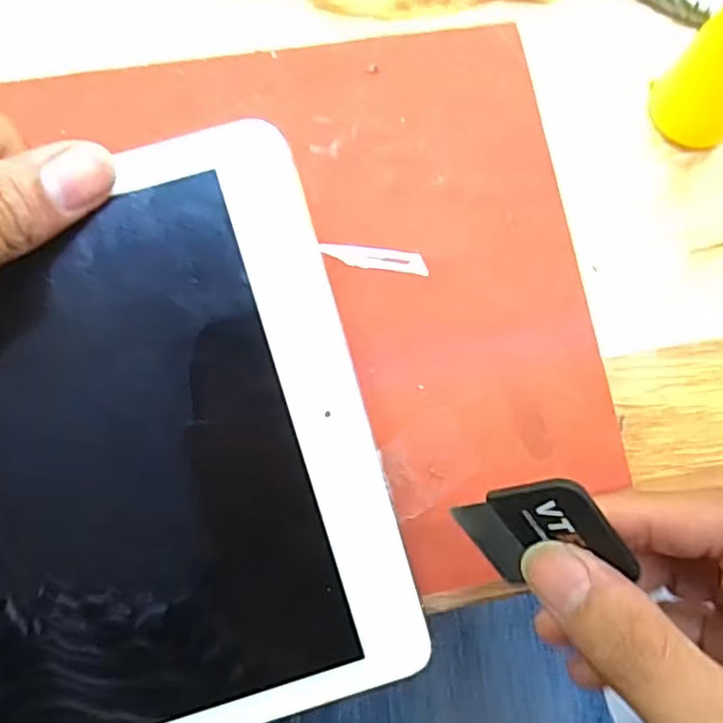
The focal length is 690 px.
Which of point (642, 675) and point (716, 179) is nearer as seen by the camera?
point (642, 675)

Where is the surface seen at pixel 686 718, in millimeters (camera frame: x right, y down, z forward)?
(72, 79, 153)

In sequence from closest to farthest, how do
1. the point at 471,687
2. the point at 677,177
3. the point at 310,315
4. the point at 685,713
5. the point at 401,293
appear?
the point at 685,713 → the point at 310,315 → the point at 401,293 → the point at 677,177 → the point at 471,687

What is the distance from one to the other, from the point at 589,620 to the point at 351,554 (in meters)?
0.068

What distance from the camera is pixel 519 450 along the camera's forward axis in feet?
0.755

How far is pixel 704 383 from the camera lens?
9.74 inches

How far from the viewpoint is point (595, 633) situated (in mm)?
167

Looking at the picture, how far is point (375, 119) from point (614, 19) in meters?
0.107

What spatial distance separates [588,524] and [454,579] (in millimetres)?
62

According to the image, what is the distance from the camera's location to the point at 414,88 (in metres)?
0.249

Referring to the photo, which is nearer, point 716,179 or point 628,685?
point 628,685

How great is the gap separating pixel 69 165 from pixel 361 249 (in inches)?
3.83

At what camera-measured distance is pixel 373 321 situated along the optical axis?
23.3 cm

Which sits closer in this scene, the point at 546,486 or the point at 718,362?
the point at 546,486

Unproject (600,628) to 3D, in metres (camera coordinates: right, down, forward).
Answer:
(0.058, 0.064, 0.166)

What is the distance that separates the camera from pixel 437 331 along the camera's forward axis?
23.5 cm

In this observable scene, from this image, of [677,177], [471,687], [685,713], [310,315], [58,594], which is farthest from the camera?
[58,594]

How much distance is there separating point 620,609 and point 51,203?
0.562ft

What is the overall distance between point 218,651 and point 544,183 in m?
0.307

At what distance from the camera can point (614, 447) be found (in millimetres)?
233

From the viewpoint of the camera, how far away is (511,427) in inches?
9.12

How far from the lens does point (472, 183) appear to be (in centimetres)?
24.5

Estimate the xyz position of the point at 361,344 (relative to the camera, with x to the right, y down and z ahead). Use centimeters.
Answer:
(0.0, -0.6, 23.2)
